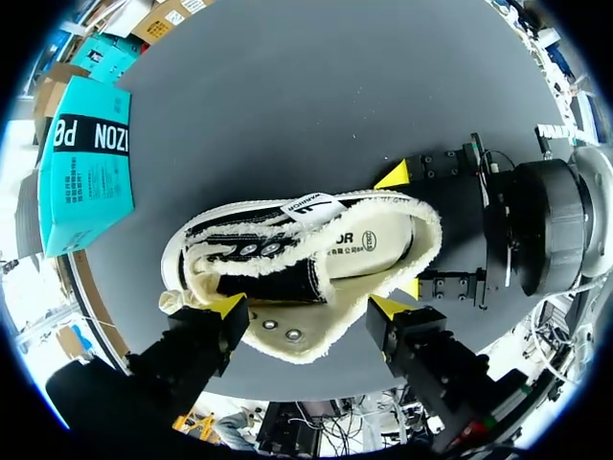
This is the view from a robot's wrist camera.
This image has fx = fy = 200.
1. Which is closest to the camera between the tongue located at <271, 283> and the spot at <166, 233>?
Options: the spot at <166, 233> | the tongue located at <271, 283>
the tongue located at <271, 283>
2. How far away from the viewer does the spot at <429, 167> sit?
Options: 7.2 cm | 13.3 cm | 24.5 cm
13.3 cm
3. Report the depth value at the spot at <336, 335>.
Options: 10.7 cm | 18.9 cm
10.7 cm
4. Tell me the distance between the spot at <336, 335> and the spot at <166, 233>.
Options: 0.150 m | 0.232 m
0.232 m
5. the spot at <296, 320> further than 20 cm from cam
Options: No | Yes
No
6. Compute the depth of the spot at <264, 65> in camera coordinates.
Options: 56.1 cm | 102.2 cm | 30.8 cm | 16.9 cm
16.9 cm
